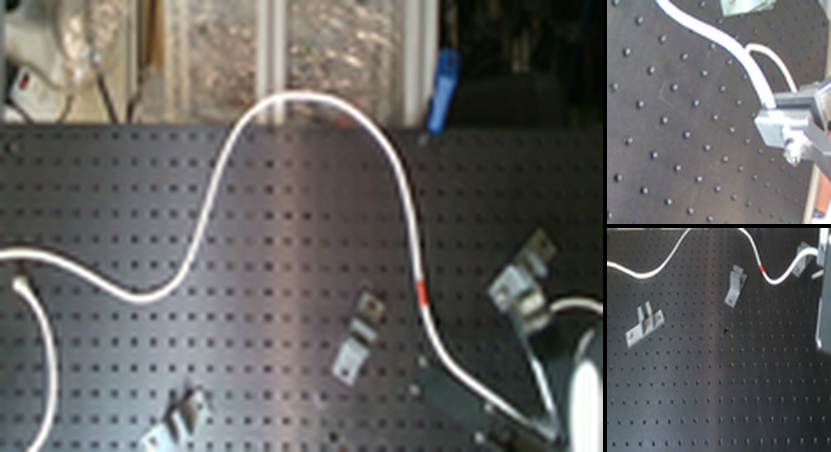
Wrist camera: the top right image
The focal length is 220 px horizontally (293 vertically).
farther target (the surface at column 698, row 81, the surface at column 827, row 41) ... surface at column 827, row 41
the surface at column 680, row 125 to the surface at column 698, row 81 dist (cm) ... 3.9
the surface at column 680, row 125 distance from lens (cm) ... 20.3
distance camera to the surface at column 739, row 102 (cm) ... 25.0
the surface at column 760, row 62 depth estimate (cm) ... 27.2
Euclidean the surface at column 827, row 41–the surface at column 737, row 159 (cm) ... 28.8
